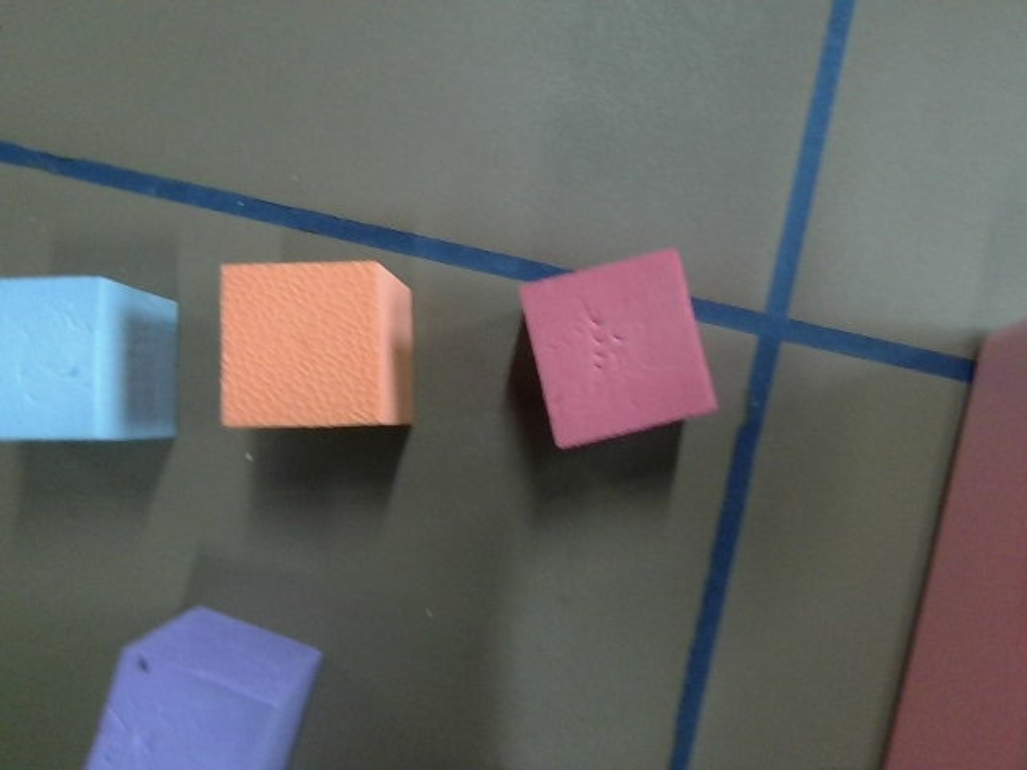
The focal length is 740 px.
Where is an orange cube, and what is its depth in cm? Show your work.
Location: (315, 332)
Endpoints: (316, 263), (316, 425)
Size in pixels = 425 − 263 = 162 px
Physical size ≈ 6.0 cm
Distance from the camera = focal length × physical size / size in pixels = 740 × 6.0 / 162 = 27.4 cm
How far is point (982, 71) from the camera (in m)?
0.324
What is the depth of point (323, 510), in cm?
32.9
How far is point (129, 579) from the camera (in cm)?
33.2
